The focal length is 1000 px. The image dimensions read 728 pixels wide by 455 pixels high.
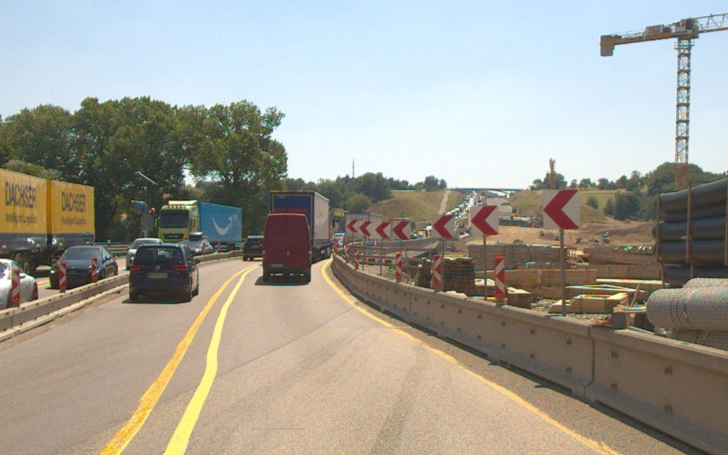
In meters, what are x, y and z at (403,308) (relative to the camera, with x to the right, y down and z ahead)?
(0.95, 1.83, 23.59)

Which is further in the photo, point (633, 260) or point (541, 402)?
point (633, 260)

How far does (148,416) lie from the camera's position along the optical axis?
376 inches

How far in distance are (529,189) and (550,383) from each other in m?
2.60

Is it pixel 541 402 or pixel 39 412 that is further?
pixel 541 402

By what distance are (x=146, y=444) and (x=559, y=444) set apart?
343 cm

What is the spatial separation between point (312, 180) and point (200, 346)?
4181cm

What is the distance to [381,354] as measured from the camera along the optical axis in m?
15.6

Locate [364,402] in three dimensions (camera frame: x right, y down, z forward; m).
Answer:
(0.01, 1.77, 10.52)

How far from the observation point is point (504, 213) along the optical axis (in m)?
17.8

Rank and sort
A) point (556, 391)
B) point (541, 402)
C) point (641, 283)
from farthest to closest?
1. point (641, 283)
2. point (556, 391)
3. point (541, 402)

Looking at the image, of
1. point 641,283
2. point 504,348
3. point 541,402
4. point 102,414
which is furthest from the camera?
point 641,283

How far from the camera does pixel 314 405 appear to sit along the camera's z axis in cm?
1014

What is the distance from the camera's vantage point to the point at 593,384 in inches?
429

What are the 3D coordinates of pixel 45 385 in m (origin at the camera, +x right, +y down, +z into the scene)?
(-3.81, 1.81, 11.85)

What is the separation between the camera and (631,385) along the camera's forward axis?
990cm

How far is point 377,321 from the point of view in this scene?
22.4 m

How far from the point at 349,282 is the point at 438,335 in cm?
1859

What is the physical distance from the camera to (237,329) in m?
20.1

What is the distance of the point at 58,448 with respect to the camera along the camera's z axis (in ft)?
26.1

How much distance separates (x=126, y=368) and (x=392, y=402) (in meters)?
4.71

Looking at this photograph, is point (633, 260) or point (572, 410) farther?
point (633, 260)

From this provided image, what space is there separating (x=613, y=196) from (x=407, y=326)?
336 inches
